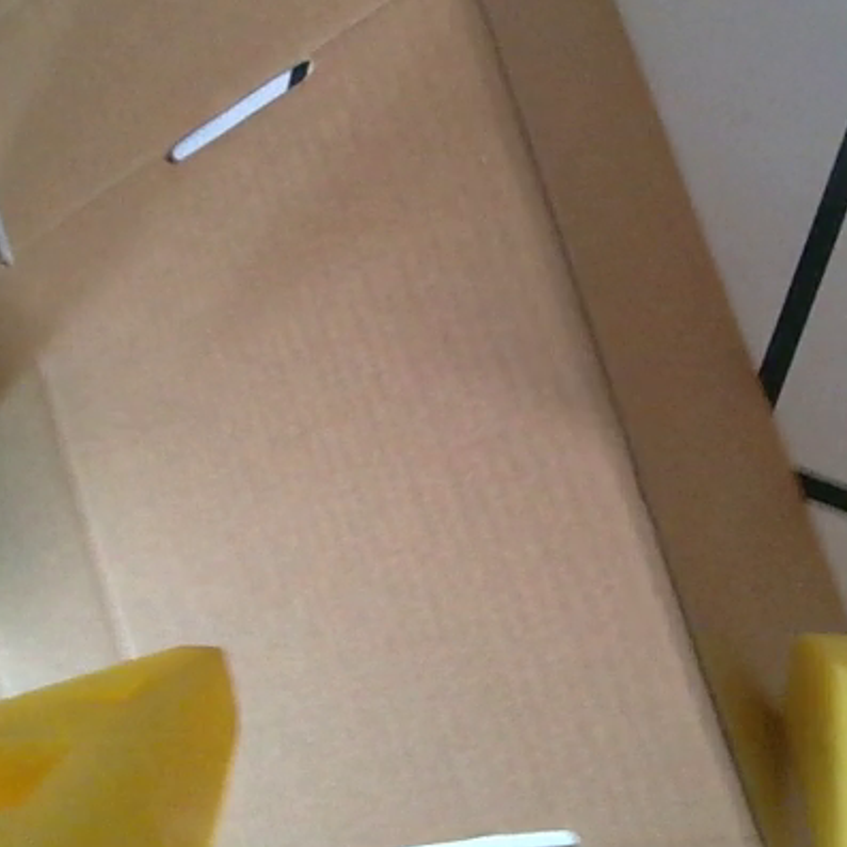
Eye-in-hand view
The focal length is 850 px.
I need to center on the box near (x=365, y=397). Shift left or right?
Left.
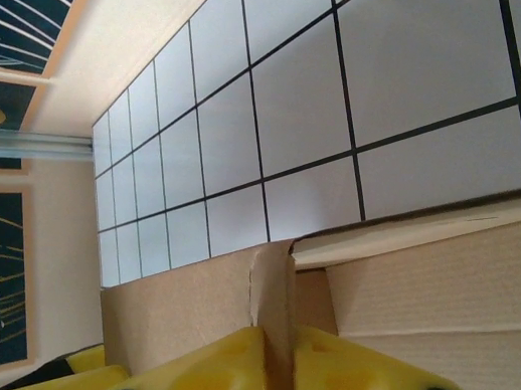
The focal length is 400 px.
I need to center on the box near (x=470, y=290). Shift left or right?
Right.
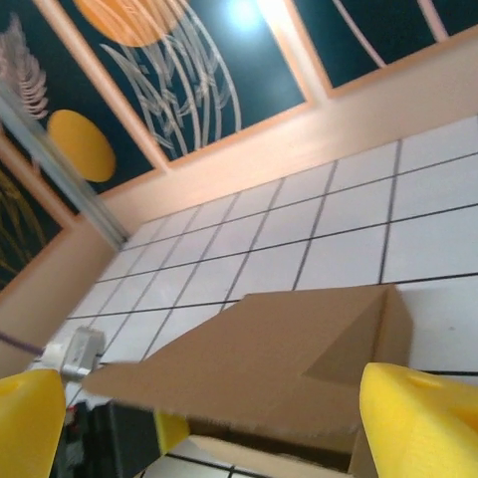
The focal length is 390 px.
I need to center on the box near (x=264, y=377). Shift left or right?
Right.
